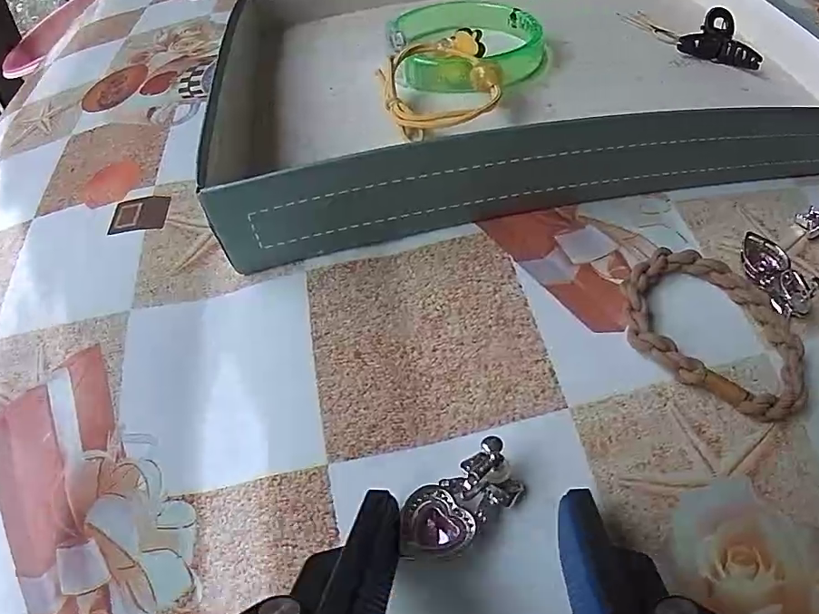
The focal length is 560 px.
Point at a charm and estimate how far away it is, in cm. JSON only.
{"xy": [444, 513], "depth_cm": 12.6}
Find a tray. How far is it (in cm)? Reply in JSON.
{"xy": [303, 170], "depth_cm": 14.3}
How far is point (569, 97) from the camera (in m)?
0.217
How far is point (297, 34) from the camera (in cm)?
26.8
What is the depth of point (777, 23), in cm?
24.3
